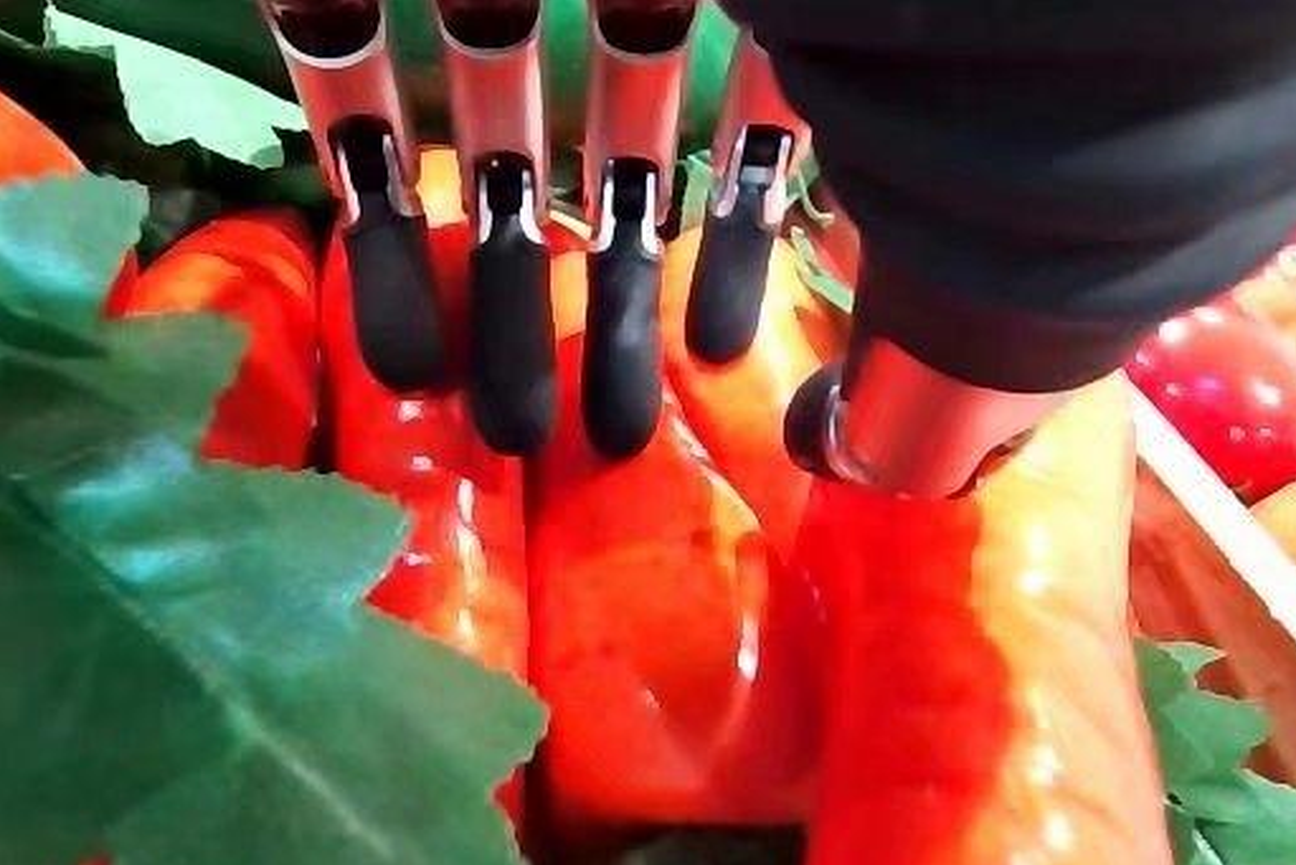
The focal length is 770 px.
If a robot told to pick up whichever of the handle or the large red pepper seen at (985, 833) is on the right grabbed the wrong one, which did it grab?
(1) the large red pepper
(2) the handle
-> 2
Which arrow key, right or left, moves a cursor on this image from the handle toward the large red pepper seen at (985, 833)?
(1) right
(2) left
-> 1
If the image were displayed upside down on a monitor, which of the large red pepper seen at (985, 833) or the handle would a viewer see further down the screen?
(1) the handle
(2) the large red pepper
-> 1
A horizontal line sweeps up the photo from the bottom edge. Which of the large red pepper seen at (985, 833) or the handle does it touch first?
(1) the large red pepper
(2) the handle
-> 1
